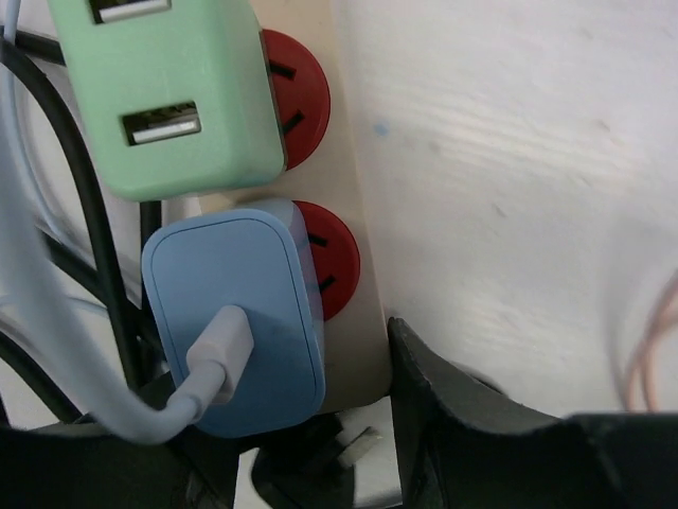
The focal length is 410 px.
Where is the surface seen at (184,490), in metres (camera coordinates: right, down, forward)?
(-0.031, 0.045, 0.079)

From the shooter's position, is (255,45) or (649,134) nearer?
(255,45)

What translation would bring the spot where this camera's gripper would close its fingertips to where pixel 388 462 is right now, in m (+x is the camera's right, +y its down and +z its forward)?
(0.025, 0.057, 0.015)

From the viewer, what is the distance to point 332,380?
0.130 m

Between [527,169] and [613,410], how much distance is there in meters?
0.094

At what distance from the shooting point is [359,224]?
0.395ft

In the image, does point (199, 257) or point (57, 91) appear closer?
point (199, 257)

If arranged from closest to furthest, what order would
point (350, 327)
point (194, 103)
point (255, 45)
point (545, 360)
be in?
point (194, 103) → point (255, 45) → point (350, 327) → point (545, 360)

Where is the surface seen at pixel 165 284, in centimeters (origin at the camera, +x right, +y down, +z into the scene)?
(-3.7, 0.6, 8.5)

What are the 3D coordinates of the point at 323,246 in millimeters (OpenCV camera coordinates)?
(-6, -3, 118)

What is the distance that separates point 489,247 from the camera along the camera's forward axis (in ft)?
0.459

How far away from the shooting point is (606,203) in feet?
0.435

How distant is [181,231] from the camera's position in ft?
0.276

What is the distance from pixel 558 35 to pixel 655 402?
12.9 centimetres

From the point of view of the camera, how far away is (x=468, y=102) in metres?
0.130

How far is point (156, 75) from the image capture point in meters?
0.070

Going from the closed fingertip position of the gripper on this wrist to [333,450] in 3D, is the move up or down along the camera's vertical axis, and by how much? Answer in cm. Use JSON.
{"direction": "down", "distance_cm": 4.4}

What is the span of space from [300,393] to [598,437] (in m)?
0.062

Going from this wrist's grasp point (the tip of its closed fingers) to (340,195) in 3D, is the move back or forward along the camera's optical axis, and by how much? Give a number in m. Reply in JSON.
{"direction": "back", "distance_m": 0.030}

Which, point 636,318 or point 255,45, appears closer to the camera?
point 255,45

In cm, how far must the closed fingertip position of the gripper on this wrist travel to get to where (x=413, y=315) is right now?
3.3

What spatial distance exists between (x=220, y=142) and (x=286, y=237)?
0.073ft

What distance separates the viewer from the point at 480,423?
0.065m

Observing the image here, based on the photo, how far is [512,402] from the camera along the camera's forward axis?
0.080 m

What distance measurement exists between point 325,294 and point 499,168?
7.0 cm

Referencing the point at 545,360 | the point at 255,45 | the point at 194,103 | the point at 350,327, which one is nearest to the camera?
the point at 194,103

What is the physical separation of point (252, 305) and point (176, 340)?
18 mm
